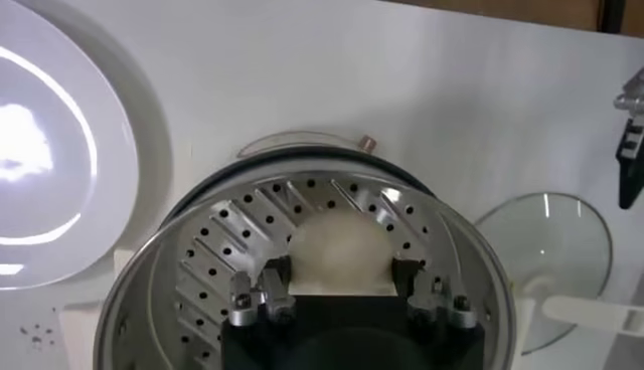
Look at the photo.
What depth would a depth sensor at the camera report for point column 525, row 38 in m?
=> 0.415 meters
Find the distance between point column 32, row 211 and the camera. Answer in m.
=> 0.382 meters
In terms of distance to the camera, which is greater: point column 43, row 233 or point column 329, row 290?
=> point column 43, row 233
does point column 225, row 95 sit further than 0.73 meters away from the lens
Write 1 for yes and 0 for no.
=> 0
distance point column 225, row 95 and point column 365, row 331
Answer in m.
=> 0.325 meters
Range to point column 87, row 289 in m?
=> 0.425 meters
